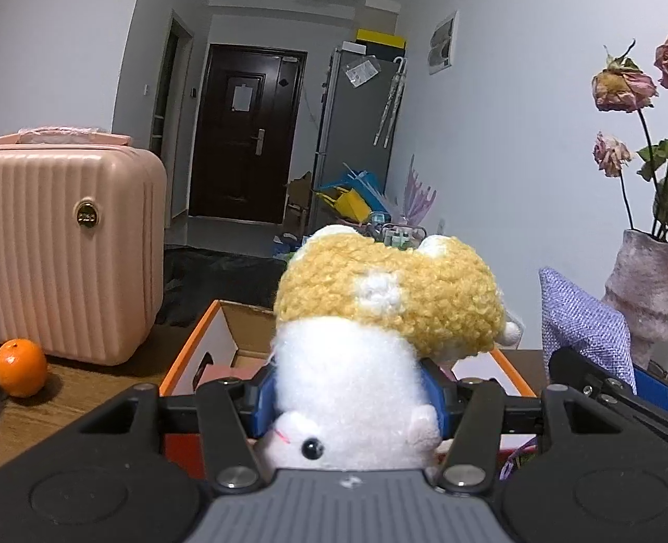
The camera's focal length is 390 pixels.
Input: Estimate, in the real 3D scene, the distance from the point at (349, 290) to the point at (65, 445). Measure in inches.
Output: 4.0 in
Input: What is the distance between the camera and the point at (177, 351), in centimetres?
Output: 44.6 cm
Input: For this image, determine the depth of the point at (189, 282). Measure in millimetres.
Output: 1168 mm
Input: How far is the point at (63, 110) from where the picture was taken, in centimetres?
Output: 201.7 cm
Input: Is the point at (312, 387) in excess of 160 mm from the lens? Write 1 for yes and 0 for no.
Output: 0
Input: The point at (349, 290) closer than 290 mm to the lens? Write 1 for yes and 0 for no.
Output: 1
